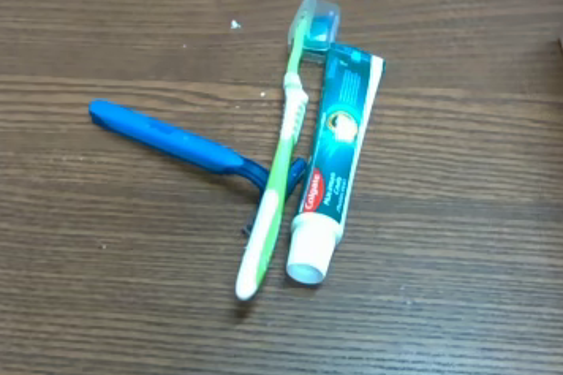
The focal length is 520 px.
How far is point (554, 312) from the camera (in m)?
0.21
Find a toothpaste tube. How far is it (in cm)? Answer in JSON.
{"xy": [353, 75], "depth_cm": 25.8}
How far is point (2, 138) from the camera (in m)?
0.26
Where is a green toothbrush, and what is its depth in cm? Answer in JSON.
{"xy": [318, 16], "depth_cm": 29.2}
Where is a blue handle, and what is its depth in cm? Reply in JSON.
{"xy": [138, 127], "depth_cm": 24.2}
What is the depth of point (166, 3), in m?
0.31
